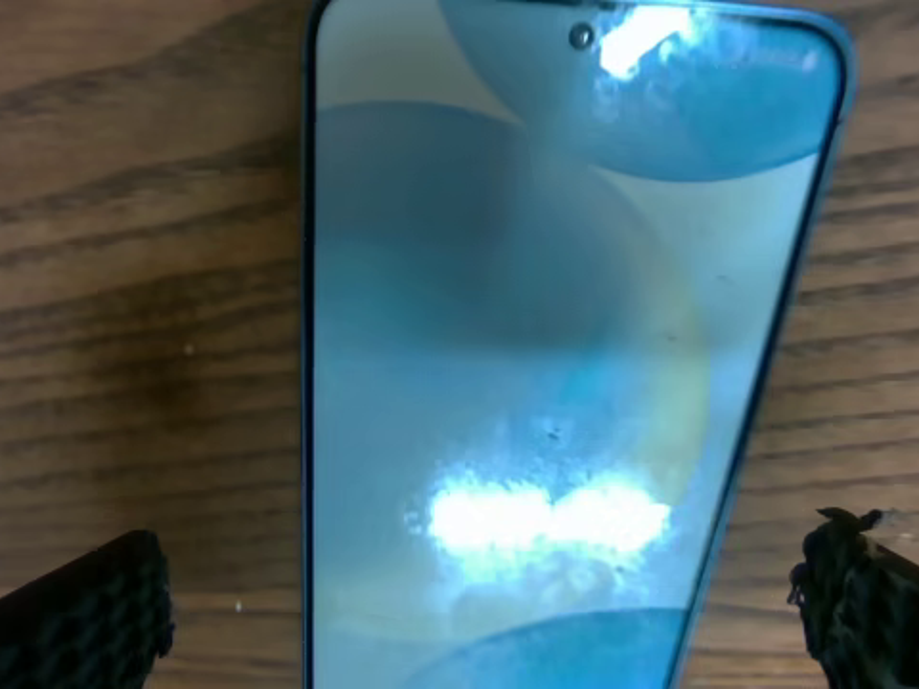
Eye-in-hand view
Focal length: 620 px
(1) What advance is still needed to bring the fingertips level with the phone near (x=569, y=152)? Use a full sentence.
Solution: The phone lies ahead of the gripper tips, along the gripper axis, by 20 millimeters.
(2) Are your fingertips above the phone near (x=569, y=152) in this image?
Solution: No.
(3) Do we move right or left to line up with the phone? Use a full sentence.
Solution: Compared with the jaws, the phone is off to the right.
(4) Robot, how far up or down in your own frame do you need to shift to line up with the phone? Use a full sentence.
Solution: The up/down offset of the phone from the tool axis, in the gripper frame, is 58 millimeters up.
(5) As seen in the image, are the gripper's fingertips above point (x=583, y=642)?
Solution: Yes.
